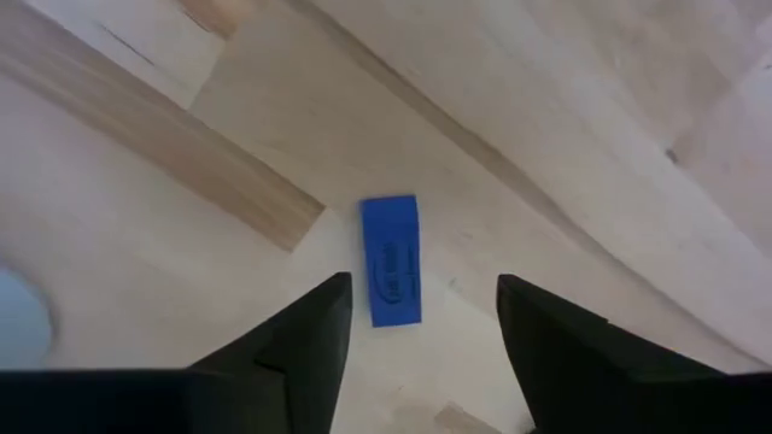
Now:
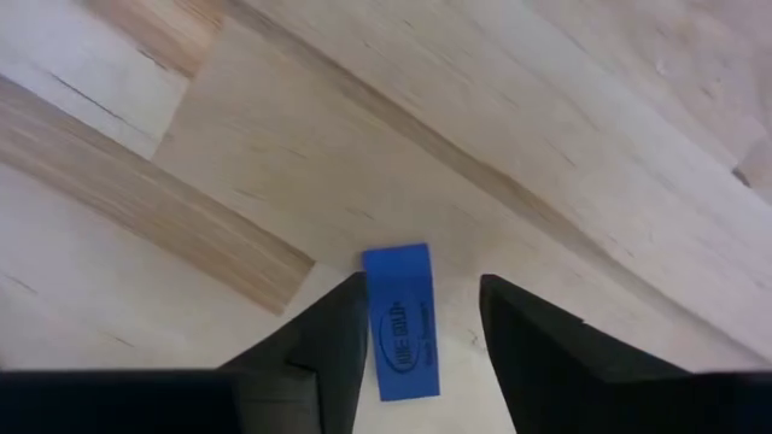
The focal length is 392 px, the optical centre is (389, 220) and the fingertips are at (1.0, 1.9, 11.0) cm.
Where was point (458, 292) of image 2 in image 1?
[440, 238]
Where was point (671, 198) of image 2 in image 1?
[618, 171]
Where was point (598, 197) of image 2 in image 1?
[561, 166]
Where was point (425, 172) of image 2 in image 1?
[418, 135]
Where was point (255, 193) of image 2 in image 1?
[275, 146]
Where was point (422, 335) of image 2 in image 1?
[408, 272]
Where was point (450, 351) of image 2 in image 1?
[432, 288]
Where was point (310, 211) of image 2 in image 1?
[322, 163]
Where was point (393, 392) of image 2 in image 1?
[383, 319]
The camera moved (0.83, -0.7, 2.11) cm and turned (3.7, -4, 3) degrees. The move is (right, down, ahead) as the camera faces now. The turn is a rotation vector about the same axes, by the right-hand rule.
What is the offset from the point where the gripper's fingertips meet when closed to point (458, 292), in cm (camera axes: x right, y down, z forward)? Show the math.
Match in image 1: (440, 238)
Lens distortion: small
Corrected for the turn = (440, 238) rotated by (-3.7, 4, -3) degrees = (470, 260)
Shift in y = 260 - 292 = -32 px
Pixels from centre = 260 - 220 = 40 px
Depth = (focal length * move down - pixels from centre * move ahead) / shift = (392 * (-0.7) - 40 * 2.11) / (-32) = (-274.4 - 84.4) / (-32) = -358.8 / (-32) = 11.2 cm
Right of the camera = (x - centre x) * depth / focal length = (458 - 389) * 11.2 / 392 = 2.0 cm
Down from the camera = (y - centre y) * depth / focal length = (292 - 220) * 11.2 / 392 = 2.1 cm
Offset = (right, down, depth) - fingertips = (2.0, 2.1, 11.2) - (1.0, 1.9, 11.0) = (1.0, 0.2, 0.2) cm
If I closed now, would that point be between the fingertips? yes
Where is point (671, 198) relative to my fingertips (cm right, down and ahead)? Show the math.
Match in image 1: (618, 171)
Lens distortion: small
Corrected for the turn = (618, 171) rotated by (-3.7, 4, -3) degrees = (652, 182)
Shift in x = 652 - 671 = -19 px
Pixels from centre = 652 - 389 = 263 px
Depth = (focal length * move right - pixels from centre * move ahead) / shift = (392 * 0.83 - 263 * 2.11) / (-19) = (325.36 - 554.93) / (-19) = -229.57 / (-19) = 12.1 cm
Right of the camera = (x - centre x) * depth / focal length = (671 - 389) * 12.1 / 392 = 8.7 cm
Down from the camera = (y - centre y) * depth / focal length = (198 - 220) * 12.1 / 392 = -0.7 cm
Offset = (right, down, depth) - fingertips = (8.7, -0.7, 12.1) - (1.0, 1.9, 11.0) = (7.7, -2.6, 1.1) cm
If I closed now, would that point be between the fingertips? no
